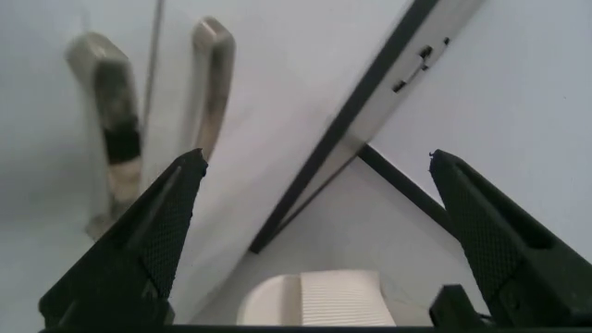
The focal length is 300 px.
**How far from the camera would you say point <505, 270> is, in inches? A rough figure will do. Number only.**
3

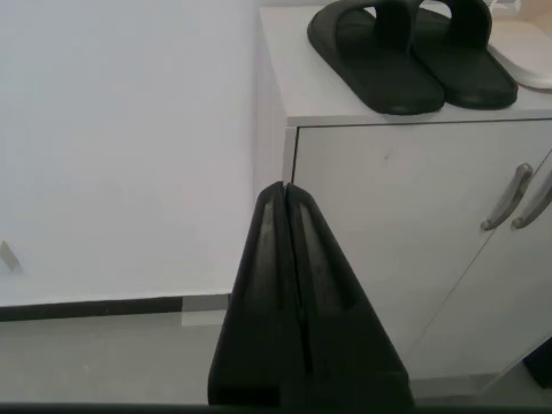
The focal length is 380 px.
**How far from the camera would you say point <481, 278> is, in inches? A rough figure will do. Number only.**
20

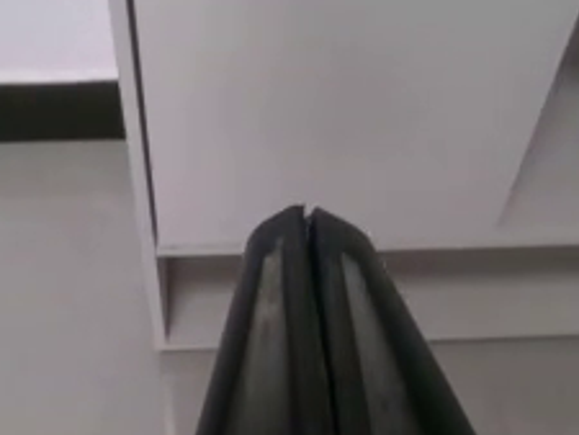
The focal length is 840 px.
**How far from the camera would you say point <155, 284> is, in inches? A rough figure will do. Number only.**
23

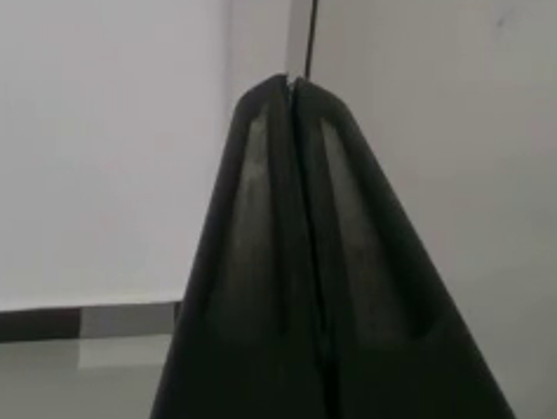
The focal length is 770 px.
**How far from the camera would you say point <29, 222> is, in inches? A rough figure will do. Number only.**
31

